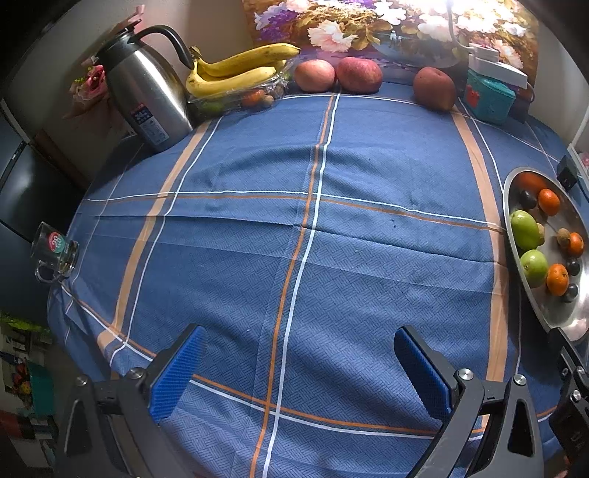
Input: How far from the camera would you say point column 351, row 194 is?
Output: 22.5 centimeters.
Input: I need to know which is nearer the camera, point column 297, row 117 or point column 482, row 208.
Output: Point column 482, row 208.
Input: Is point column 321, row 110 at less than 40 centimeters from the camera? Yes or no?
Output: Yes.
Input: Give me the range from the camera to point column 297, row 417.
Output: 15.5 centimeters.
